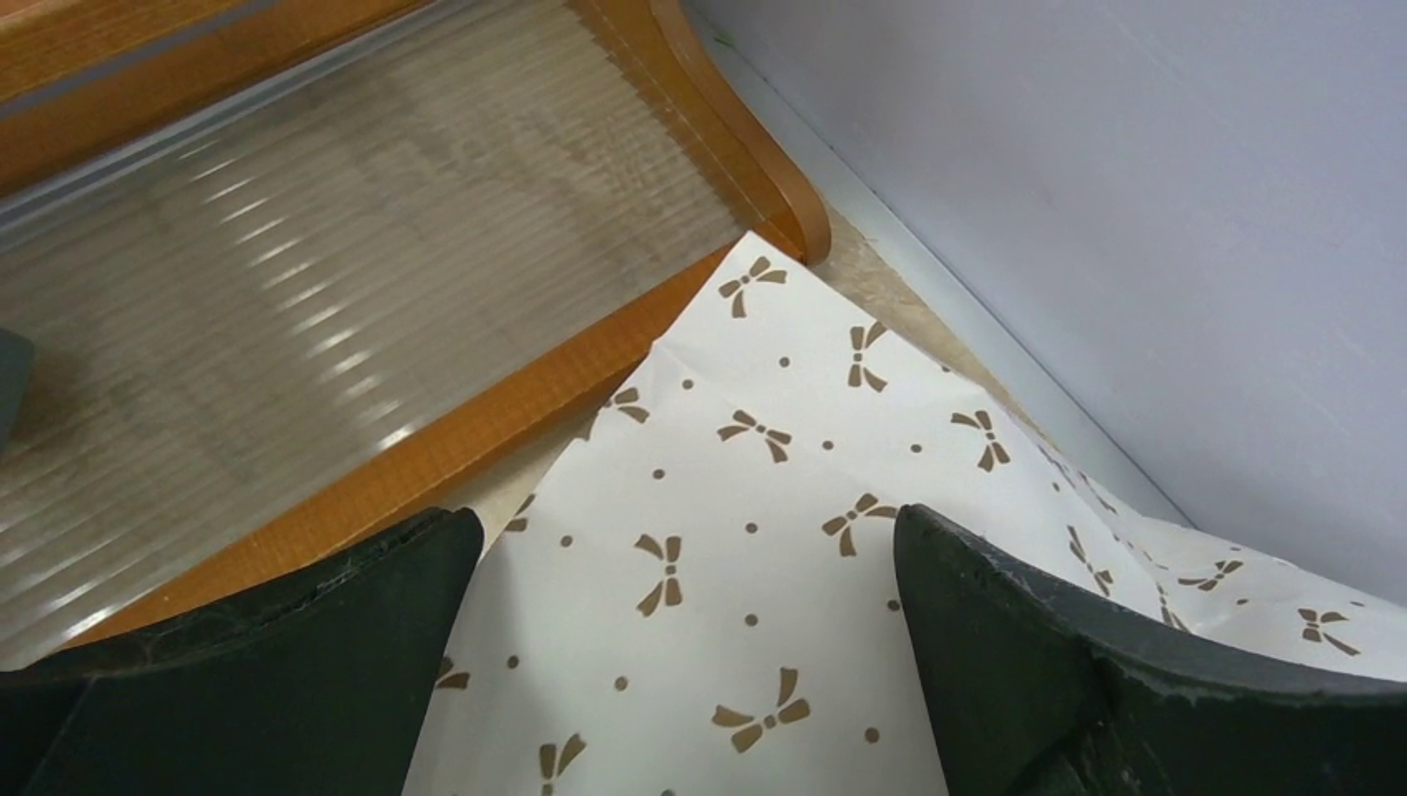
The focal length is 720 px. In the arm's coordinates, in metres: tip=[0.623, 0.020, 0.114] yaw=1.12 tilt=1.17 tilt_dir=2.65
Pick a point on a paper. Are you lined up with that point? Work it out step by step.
Paper: pixel (681, 655)
Spot straight below the gripper: (677, 522)
Offset right in the image: about 0.001 m
Offset up in the image: about -0.026 m
Image right, in the arm's axes = (cos(yaw), sin(yaw)) = (cos(1.12), sin(1.12)) = (0.436, 0.900)
Image up, in the arm's axes = (-sin(yaw), cos(yaw)) = (-0.900, 0.436)
Move = offset right * image right + offset up * image up = 0.001 * (0.436, 0.900) + (-0.026) * (-0.900, 0.436) = (0.024, -0.010) m
Target = tip + move = (0.623, 0.020) + (0.024, -0.010) = (0.647, 0.010) m
Distance to move = sqrt(0.024^2 + (-0.010)^2) = 0.026 m
Lined up (within 0.02 m)? 0.026 >= 0.02, so no
